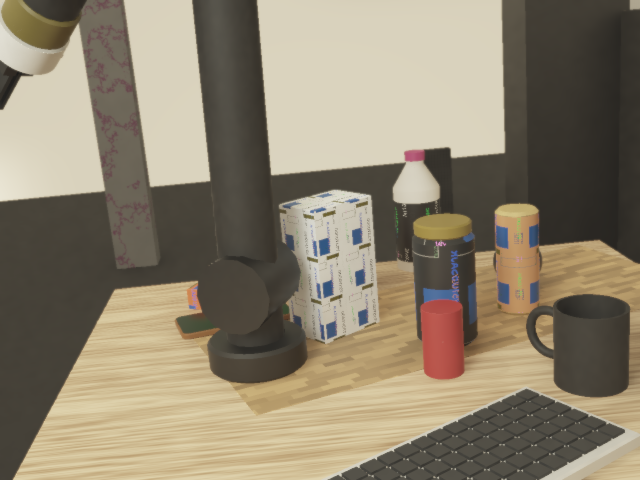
Query: depth check: the mug at 587,343 beyond the can at 517,258? Reply YES or NO.
Result: NO
Query: What depth does the camera see point 387,410 at (cm)? Tell me briefly.
Result: 80.8 centimetres or so.
Query: Do you think the bottle at 412,203 or the box at 332,263 is closer to the camera? Answer in a sentence.
Result: The box is in front.
Query: Along the viewing direction, how far away is point 130,246 (cm)? Answer in a sentence.
Result: It's about 364.9 centimetres away.
Query: Let me know whether point 565,475 is farther from the camera than 100 centimetres. Reply YES or NO.
Result: NO
Query: Tell me by how much point 615,189 is farther from the camera than point 506,296. (in cm) Answer in a sentence.
Result: That's about 209.0 centimetres.
